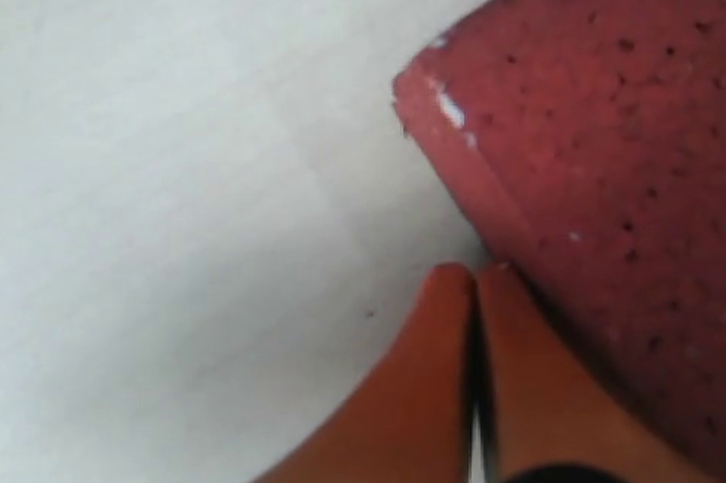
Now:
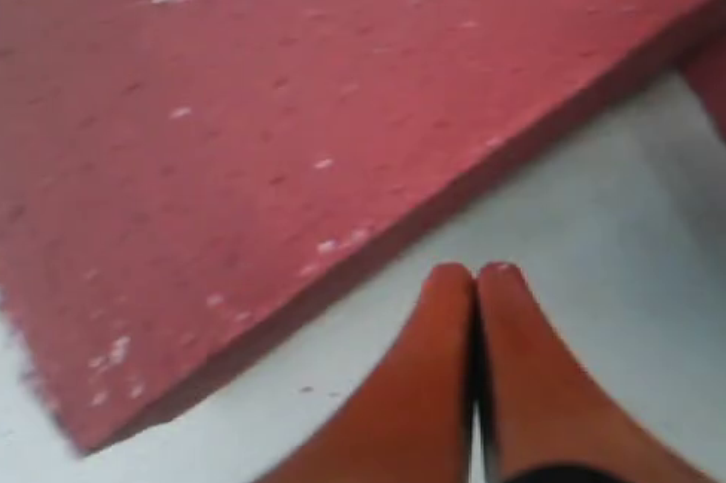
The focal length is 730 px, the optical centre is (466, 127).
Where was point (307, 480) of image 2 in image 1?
on the gripper
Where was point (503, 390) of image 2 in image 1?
on the gripper
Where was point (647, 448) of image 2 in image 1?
on the gripper
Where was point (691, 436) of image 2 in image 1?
out of view
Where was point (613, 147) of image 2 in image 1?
hidden
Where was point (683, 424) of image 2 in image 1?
out of view
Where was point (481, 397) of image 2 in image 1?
on the gripper
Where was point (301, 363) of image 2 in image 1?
out of view
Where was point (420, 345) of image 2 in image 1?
on the gripper
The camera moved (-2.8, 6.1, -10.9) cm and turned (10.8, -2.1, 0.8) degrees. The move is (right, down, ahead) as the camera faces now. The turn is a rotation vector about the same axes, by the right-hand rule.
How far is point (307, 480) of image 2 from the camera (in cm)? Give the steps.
Same point in image 1: it moves with the camera, so can't triangulate
Estimated depth ≈ 6.3 cm
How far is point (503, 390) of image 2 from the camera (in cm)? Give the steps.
Same point in image 1: it moves with the camera, so can't triangulate
Estimated depth ≈ 8.0 cm
